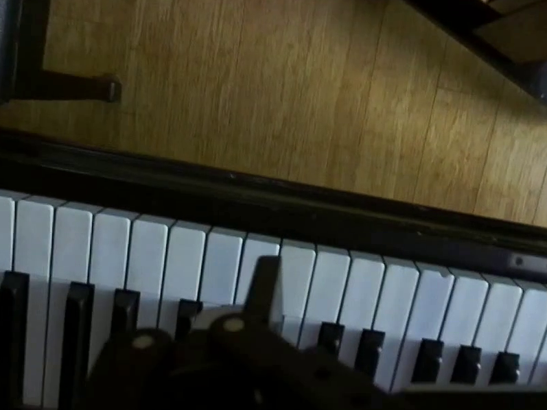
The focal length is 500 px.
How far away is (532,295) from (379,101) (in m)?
0.756

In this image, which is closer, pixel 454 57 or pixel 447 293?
pixel 447 293

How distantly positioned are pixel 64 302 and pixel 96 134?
792 millimetres

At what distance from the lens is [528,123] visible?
1015mm

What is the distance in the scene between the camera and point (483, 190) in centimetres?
104.9

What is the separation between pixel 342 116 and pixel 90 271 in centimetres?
78.0

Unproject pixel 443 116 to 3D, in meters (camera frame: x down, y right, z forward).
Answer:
(-0.185, 0.353, 1.023)

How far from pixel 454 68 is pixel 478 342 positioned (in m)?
0.803

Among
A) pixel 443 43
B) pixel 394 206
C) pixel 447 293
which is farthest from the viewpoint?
pixel 443 43

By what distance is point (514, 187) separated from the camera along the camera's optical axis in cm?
104.3

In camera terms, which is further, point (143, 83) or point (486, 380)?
point (143, 83)

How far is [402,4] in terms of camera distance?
3.240ft

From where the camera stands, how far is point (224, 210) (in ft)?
1.115

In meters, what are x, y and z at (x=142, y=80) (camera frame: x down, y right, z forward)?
(-0.249, -0.259, 1.043)

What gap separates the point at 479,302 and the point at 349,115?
75.2cm

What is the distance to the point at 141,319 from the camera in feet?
1.113

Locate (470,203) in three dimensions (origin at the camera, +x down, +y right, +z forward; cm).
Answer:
(-0.4, 42.6, 105.6)

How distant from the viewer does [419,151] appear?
1040 mm

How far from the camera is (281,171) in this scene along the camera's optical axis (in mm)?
1065

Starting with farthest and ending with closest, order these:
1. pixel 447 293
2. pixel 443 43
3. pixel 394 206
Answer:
pixel 443 43 → pixel 394 206 → pixel 447 293

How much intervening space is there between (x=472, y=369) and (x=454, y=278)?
0.219 feet

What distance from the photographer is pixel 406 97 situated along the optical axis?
102.0cm

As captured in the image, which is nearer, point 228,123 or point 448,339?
point 448,339
